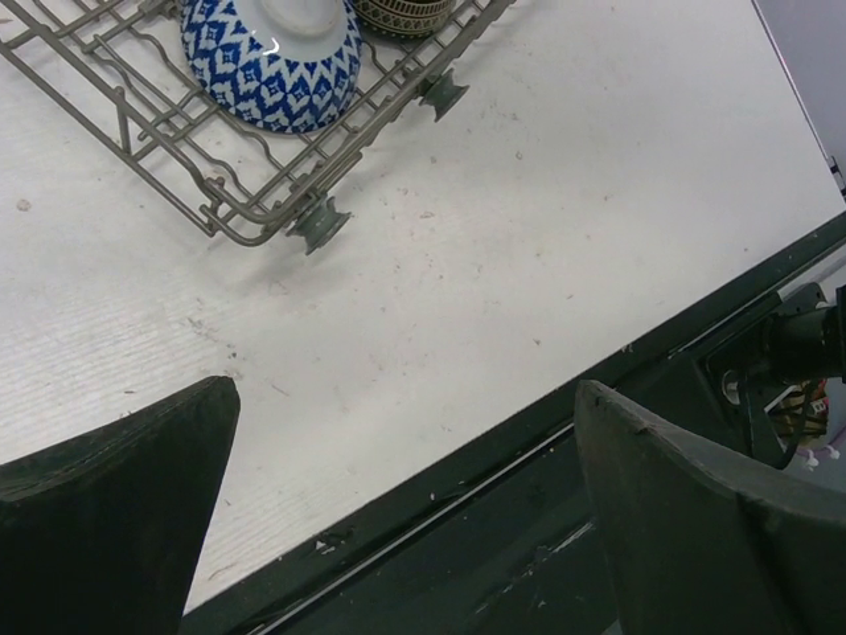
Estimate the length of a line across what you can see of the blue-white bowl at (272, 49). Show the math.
True size: about 10.3 cm
Edge pixels: (191, 66), (360, 66)
Apparent size = 360 - 191 = 169 px
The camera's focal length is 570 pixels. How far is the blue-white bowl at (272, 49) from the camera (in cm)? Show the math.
Depth = focal length * true size / apparent size = 570 * 10.3 / 169 = 34.7 cm
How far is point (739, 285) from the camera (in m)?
0.54
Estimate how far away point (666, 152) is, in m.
0.53
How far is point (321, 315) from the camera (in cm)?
36.9
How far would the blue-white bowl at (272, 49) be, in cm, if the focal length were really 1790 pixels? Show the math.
Depth = focal length * true size / apparent size = 1790 * 10.3 / 169 = 109.1 cm
